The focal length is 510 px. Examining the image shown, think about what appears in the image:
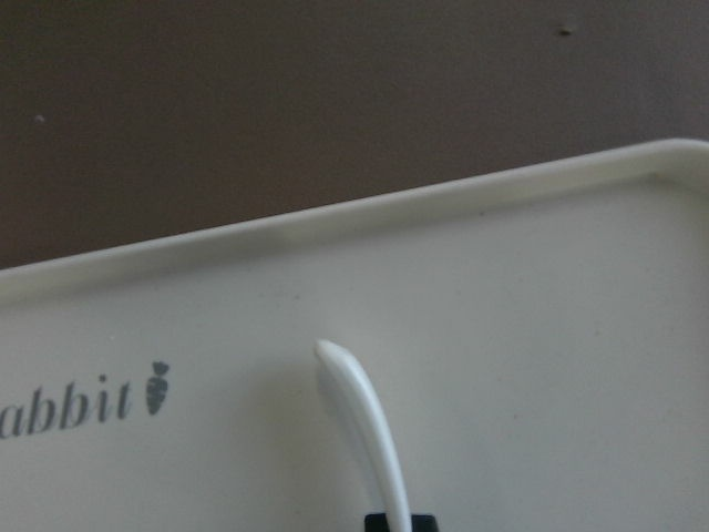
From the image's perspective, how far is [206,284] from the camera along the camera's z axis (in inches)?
6.50

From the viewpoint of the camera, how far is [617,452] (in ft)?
0.517

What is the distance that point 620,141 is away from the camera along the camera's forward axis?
0.160 meters

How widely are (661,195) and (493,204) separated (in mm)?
51

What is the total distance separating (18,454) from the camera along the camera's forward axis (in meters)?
0.168

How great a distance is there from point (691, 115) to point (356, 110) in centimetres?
10.5

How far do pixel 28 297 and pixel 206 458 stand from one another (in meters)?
0.078

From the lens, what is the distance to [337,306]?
0.535ft

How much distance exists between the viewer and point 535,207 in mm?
160

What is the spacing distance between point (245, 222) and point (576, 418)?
121mm

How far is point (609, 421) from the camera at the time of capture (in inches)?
6.21

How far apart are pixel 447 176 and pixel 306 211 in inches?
1.81

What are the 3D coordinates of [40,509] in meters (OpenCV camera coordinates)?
(-0.104, 0.081, 0.167)

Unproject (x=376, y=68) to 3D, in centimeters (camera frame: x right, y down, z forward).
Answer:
(0.6, -6.3, 16.4)

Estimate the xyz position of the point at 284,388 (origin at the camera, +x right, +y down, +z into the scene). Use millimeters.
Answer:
(-23, 40, 164)

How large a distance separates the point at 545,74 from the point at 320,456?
0.140m

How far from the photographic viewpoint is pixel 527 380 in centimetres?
15.9

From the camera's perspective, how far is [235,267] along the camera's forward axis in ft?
0.540
